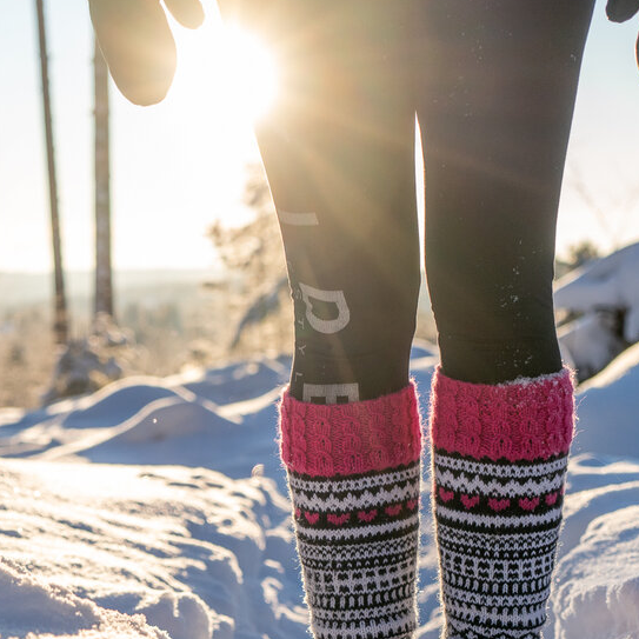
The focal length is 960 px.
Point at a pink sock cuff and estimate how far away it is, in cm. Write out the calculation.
Location: (351, 436)
Edge pixels: (280, 440), (420, 428)
Size in pixels = √((420 − 280)² + (440 − 428)²) = 141 px
Physical size ≈ 13.2 cm
Distance from the camera = focal length × physical size ÷ size in pixels = 960 × 13.2 ÷ 141 = 89.9 cm
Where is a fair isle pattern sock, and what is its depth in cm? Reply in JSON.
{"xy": [500, 579], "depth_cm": 88.0}
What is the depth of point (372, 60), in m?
0.86
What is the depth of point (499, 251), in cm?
86.0
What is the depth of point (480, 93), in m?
0.84
